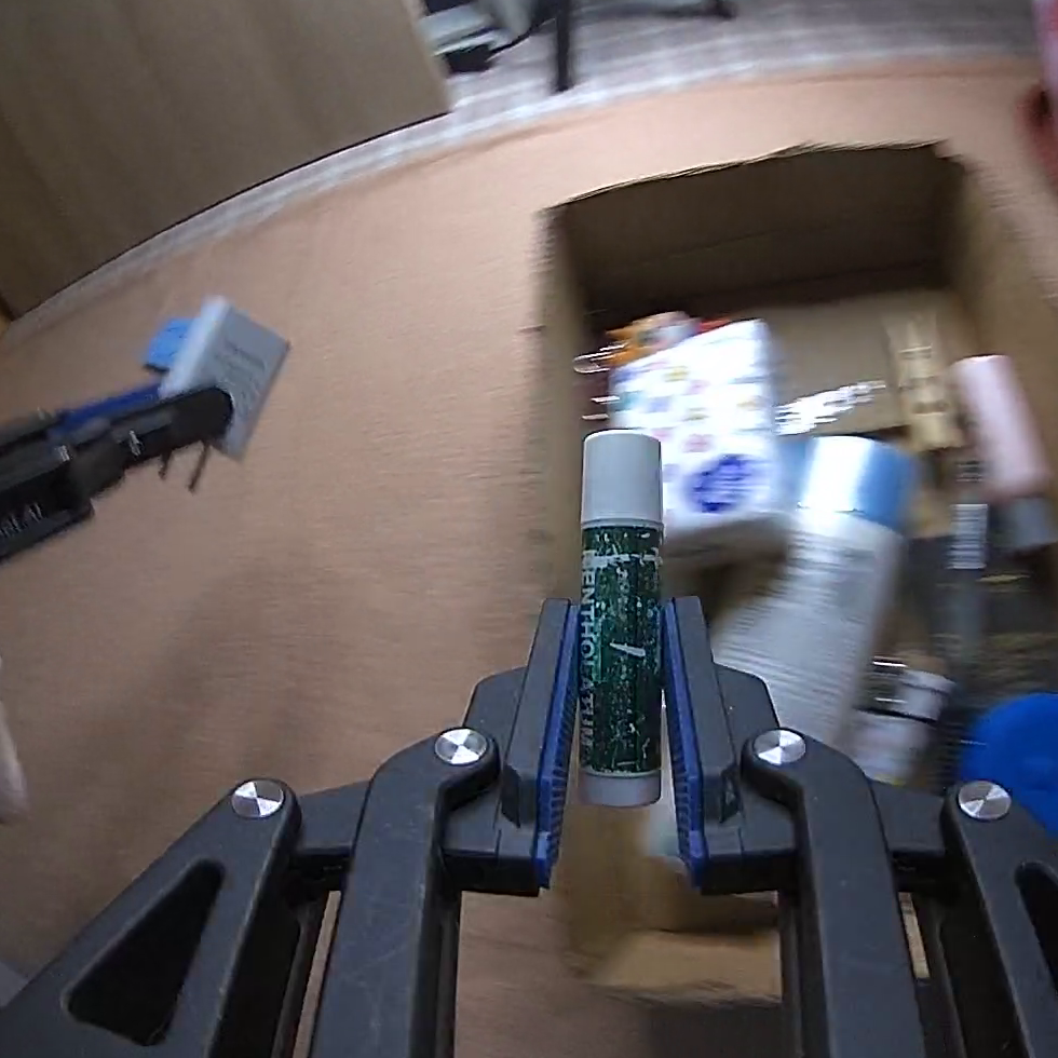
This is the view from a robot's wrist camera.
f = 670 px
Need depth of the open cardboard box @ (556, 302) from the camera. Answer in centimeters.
23.1 centimeters
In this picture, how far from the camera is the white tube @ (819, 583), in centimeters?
18.6 centimeters
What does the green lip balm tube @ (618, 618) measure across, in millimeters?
15 millimeters
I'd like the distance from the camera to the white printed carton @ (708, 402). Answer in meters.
0.208 meters
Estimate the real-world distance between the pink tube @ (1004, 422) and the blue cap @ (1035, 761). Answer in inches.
4.5 inches
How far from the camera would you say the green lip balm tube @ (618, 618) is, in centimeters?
11.5 centimeters
